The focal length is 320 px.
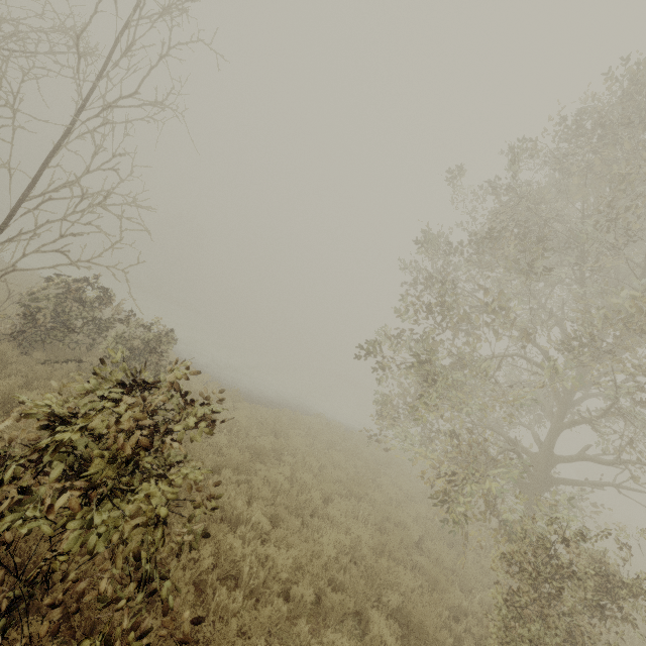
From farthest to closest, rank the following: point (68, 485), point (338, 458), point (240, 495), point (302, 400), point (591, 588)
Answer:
point (302, 400) → point (338, 458) → point (240, 495) → point (591, 588) → point (68, 485)

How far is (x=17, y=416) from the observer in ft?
10.4

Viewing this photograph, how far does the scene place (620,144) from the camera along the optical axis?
7891mm

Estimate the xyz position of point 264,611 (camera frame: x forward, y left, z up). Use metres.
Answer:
(4.18, 0.75, -3.73)

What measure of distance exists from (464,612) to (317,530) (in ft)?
11.1

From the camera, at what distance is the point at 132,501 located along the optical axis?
2.91m

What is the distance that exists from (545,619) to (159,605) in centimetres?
557

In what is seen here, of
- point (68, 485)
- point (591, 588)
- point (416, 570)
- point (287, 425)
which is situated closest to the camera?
point (68, 485)

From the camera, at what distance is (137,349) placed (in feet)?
32.2

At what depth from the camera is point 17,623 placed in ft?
10.8

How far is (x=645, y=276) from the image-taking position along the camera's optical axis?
328 inches

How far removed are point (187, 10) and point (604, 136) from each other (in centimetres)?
992

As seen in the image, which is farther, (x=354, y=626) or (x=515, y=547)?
(x=354, y=626)

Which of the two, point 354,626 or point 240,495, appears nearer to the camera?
point 354,626

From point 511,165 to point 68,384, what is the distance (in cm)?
943

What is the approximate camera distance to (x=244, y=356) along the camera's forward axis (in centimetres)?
3372

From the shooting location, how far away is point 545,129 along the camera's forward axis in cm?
817

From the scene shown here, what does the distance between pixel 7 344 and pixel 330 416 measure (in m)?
17.2

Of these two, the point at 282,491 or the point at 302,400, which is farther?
the point at 302,400
